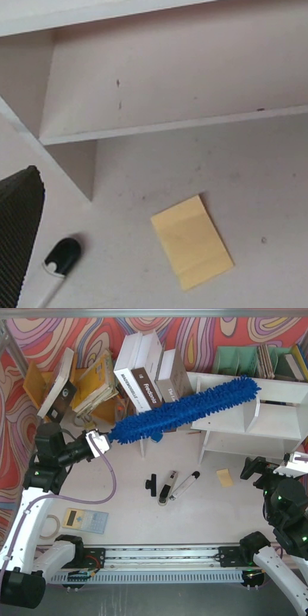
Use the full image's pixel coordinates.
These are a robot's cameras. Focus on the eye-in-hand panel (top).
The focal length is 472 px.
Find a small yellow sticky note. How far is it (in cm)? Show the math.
Location: (193, 243)
Edge pixels: (172, 205), (209, 278)
Size in the image = √((209 − 172)² + (278 − 205)²) = 82 px
Actual size ≈ 7.7 cm
Distance from the camera = focal length × actual size ÷ size in the image = 472 × 7.7 ÷ 82 = 44.3 cm
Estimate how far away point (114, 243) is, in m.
0.46
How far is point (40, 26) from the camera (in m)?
0.28
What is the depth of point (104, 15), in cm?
27.5
